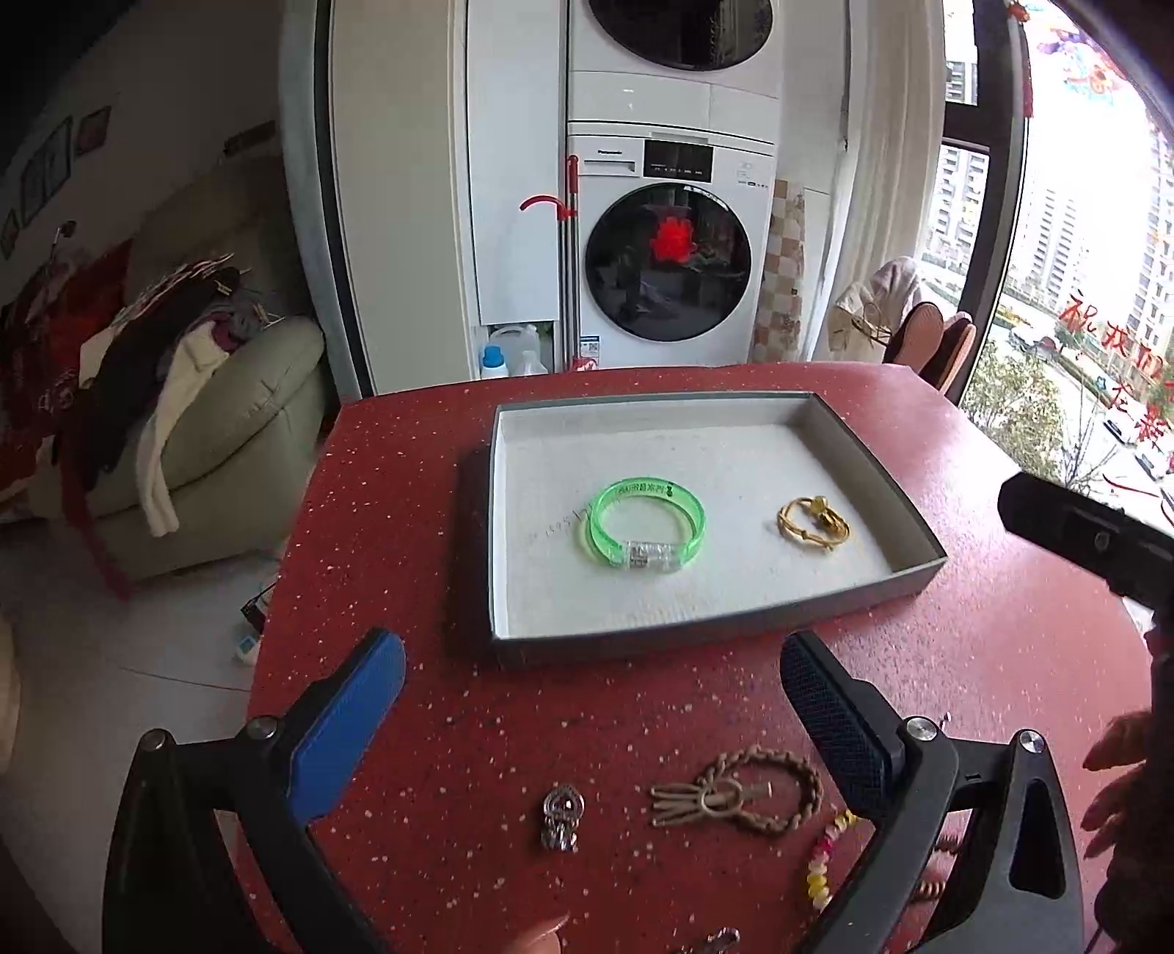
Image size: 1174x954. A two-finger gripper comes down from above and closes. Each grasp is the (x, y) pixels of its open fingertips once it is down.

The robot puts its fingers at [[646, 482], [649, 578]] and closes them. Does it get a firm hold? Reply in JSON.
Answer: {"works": true}

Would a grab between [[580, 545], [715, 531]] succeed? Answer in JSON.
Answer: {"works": true}

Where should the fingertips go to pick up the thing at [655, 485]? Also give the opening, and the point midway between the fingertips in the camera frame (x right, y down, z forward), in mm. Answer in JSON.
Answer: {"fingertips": [[579, 517], [713, 534]], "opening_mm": 90, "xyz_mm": [36, 15, 296]}

